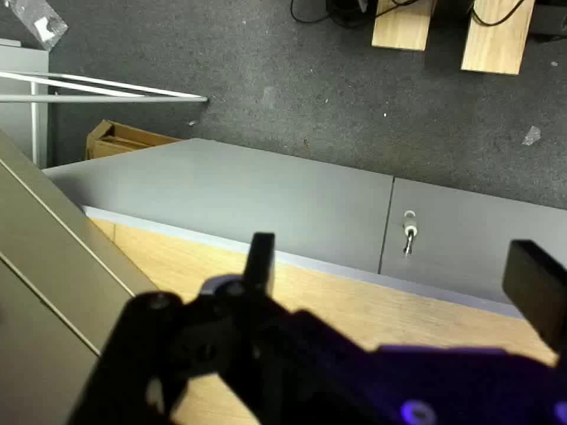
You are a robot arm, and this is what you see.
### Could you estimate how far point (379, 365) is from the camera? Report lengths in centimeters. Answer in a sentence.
The depth of point (379, 365) is 8 cm.

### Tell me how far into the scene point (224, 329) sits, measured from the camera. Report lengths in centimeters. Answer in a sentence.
Point (224, 329) has a depth from the camera of 11 cm.

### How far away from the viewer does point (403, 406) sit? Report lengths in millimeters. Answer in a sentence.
Point (403, 406) sits 68 mm from the camera.

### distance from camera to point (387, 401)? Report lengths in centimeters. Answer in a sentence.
The depth of point (387, 401) is 7 cm.

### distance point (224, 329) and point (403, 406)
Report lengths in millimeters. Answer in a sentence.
The 3D distance between point (224, 329) and point (403, 406) comes to 54 mm.

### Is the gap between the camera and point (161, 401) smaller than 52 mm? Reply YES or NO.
NO

